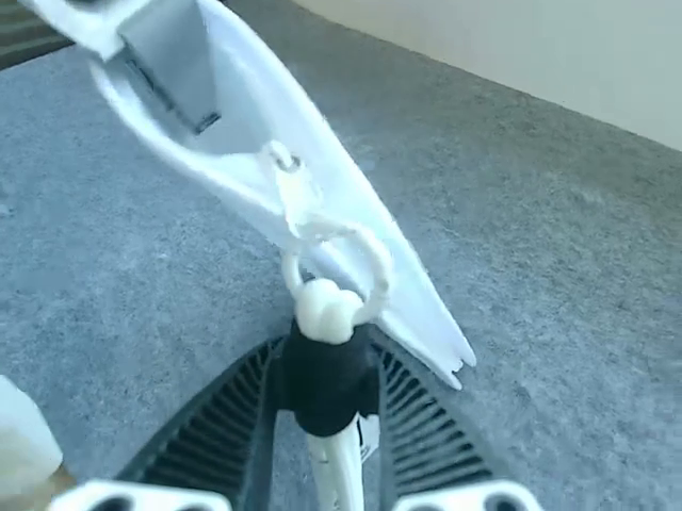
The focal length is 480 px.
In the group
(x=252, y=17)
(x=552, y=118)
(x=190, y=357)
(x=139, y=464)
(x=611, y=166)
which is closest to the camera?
(x=139, y=464)

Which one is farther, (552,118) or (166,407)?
(552,118)

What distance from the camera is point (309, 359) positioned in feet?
0.35

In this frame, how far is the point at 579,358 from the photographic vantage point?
0.28 m

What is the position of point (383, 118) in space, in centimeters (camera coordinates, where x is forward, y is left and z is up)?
(45.8, -2.8, 13.1)

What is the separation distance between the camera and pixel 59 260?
32.1 centimetres

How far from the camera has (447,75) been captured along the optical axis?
520 mm

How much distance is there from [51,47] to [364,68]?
0.37 m

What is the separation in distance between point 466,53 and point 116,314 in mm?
438

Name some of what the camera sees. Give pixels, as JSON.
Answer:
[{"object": "zipper slider", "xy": [282, 160]}]

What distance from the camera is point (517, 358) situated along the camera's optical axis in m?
0.28

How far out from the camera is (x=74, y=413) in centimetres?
25.1

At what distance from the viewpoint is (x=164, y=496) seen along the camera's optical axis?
70 mm

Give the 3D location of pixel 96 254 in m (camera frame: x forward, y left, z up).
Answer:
(0.326, 0.173, 0.001)

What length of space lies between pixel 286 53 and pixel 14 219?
33.2 centimetres

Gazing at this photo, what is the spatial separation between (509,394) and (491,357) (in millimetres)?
24

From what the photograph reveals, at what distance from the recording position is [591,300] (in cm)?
31.1

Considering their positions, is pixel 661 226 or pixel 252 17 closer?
pixel 661 226
